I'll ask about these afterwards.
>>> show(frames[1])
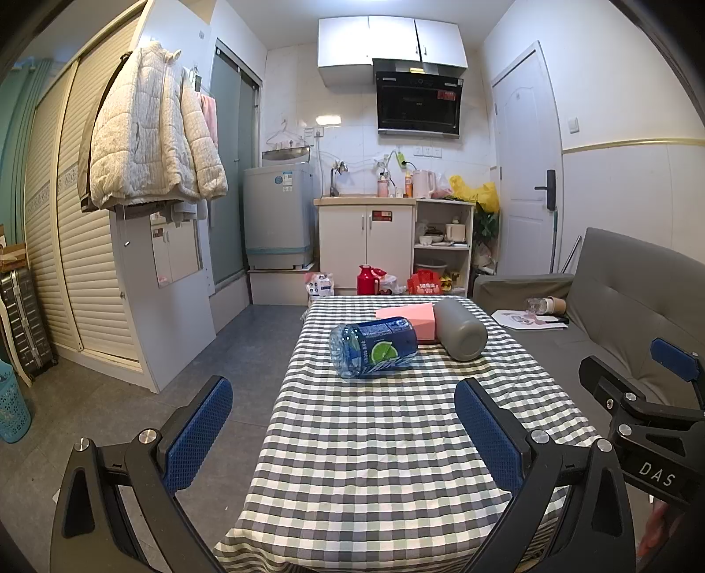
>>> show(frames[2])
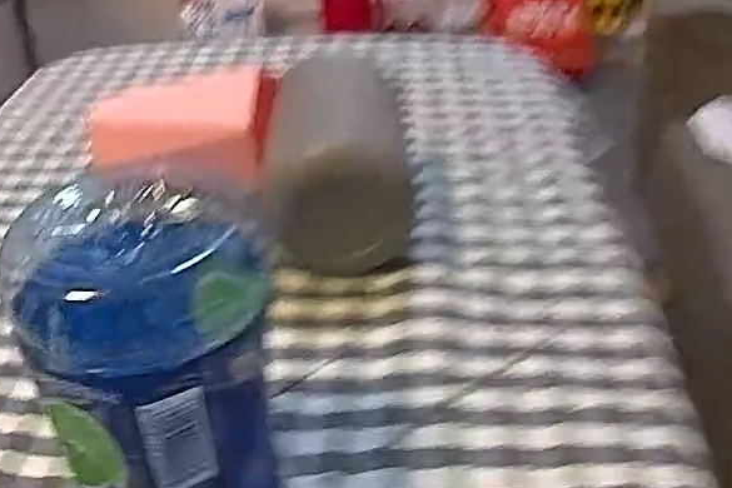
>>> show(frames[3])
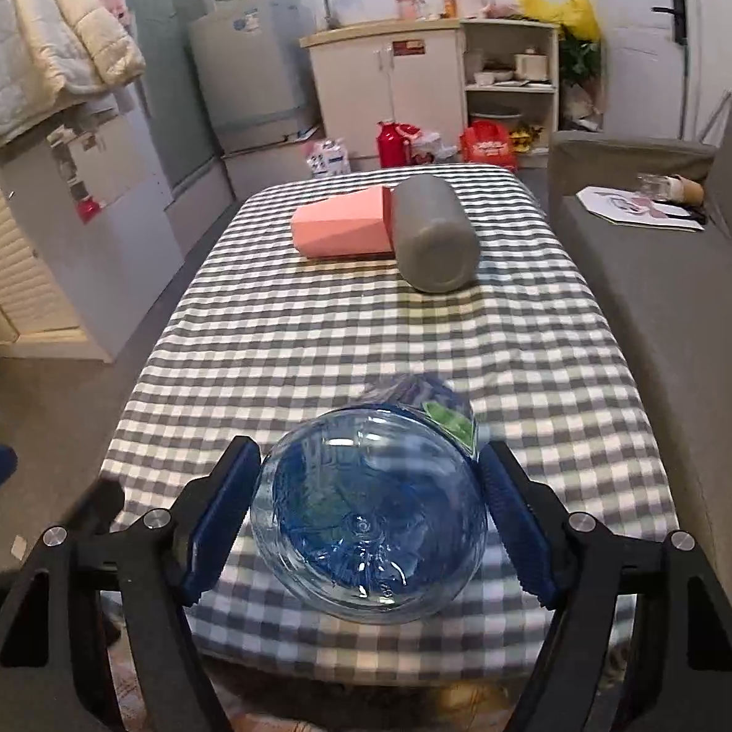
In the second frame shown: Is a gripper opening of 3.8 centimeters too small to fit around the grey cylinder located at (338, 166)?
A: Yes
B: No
A
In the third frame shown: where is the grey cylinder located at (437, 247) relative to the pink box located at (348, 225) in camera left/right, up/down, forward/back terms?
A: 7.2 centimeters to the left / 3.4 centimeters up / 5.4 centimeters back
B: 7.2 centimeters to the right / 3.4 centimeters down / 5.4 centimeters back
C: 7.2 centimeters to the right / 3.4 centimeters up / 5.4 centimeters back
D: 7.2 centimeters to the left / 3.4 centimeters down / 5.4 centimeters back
B
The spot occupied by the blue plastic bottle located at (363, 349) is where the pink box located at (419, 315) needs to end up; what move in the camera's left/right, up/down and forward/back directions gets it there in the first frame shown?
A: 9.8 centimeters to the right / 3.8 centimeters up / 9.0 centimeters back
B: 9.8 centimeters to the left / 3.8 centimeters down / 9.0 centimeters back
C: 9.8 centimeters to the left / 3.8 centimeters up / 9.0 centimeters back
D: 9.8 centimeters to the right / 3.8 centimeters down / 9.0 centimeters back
B
